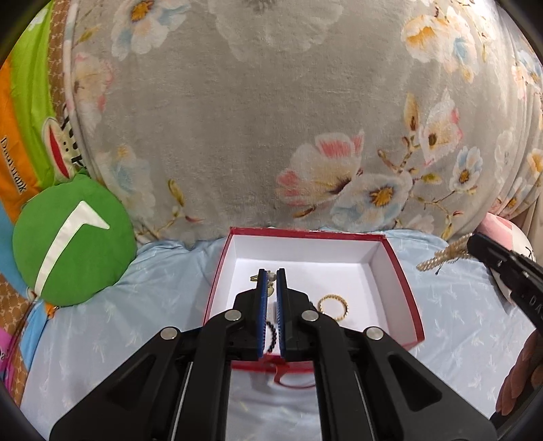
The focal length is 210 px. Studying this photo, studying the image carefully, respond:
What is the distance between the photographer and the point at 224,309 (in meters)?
0.351

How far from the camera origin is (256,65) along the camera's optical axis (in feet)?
0.878

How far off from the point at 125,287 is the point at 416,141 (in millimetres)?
733

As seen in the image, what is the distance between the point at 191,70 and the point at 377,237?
480 millimetres

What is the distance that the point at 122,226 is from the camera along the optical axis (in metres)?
0.430

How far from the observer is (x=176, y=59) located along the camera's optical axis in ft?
0.811

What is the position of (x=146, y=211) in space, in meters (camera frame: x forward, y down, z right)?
(0.446, -0.022, -0.305)

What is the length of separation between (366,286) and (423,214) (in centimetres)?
31.4

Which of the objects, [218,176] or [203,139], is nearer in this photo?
[203,139]

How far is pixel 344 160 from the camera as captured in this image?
0.392 metres

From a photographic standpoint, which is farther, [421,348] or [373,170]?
[373,170]

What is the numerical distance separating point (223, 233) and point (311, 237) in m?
0.214

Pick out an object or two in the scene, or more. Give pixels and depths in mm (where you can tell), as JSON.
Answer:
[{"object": "gold ring bracelet", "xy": [333, 307]}, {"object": "pearl strand", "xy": [441, 258]}, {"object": "grey floral blanket", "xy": [272, 136], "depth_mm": 353}, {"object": "green round cushion", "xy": [73, 244]}, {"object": "open red box", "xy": [408, 299], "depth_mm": 285}]

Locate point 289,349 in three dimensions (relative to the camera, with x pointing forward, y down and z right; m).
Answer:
(0.063, 0.045, 0.006)

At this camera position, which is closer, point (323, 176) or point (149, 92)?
point (149, 92)

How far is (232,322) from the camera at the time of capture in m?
0.074

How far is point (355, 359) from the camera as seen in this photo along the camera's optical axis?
0.062m

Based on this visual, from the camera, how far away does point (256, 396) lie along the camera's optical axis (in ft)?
0.738
